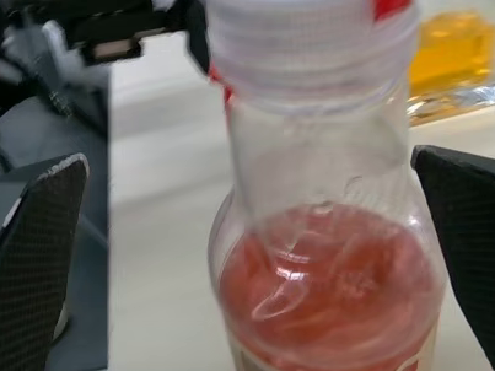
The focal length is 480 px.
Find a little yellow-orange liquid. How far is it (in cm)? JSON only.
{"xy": [455, 58], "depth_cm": 34.7}
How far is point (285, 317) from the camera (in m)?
0.119
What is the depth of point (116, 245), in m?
0.310
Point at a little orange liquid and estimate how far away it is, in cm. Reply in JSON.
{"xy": [343, 306], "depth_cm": 11.6}
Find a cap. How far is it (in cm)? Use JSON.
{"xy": [312, 15], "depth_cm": 7.9}
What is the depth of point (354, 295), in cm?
11.6
